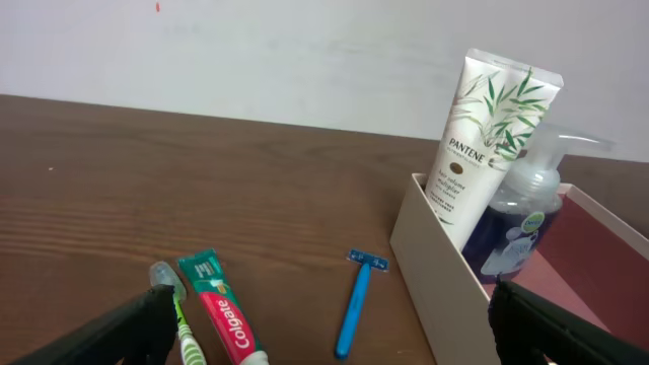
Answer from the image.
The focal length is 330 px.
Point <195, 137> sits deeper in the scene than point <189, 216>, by 6 inches.
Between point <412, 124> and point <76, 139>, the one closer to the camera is point <76, 139>.
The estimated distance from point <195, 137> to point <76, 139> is 6 inches.
